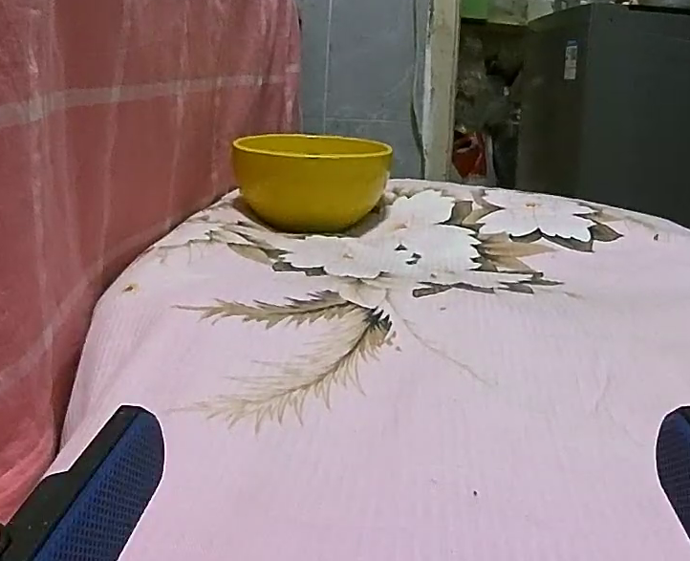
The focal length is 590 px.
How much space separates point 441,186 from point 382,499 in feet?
1.408

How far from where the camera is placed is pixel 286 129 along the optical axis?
2.411ft

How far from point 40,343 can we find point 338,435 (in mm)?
150

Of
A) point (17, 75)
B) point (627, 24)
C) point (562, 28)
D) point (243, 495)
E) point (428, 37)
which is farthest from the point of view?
point (562, 28)

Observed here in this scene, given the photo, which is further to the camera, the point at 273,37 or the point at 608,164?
the point at 608,164

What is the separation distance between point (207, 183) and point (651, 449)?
424mm

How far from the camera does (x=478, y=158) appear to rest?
1.753m

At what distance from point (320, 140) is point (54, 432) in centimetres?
38.5

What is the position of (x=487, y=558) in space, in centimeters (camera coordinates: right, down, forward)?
(3.7, 7.7, 14.5)

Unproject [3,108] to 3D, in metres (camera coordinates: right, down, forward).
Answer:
(-0.138, -0.065, 0.198)

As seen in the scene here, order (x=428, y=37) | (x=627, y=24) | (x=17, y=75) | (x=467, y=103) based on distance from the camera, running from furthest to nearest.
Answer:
(x=467, y=103) > (x=627, y=24) > (x=428, y=37) > (x=17, y=75)

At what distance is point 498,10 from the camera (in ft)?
6.271

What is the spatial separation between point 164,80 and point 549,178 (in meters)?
1.248

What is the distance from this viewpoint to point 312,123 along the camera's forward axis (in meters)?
0.909

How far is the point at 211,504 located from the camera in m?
0.166

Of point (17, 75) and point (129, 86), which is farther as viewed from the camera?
point (129, 86)

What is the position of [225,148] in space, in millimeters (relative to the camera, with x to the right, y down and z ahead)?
(-115, -123, 538)

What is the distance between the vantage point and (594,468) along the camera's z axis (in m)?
0.180

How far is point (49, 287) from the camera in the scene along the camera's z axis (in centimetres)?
26.0

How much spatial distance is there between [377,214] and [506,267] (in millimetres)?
143

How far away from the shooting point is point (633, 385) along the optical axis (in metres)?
0.228

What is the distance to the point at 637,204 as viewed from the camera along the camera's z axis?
1255 mm

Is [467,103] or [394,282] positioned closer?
[394,282]
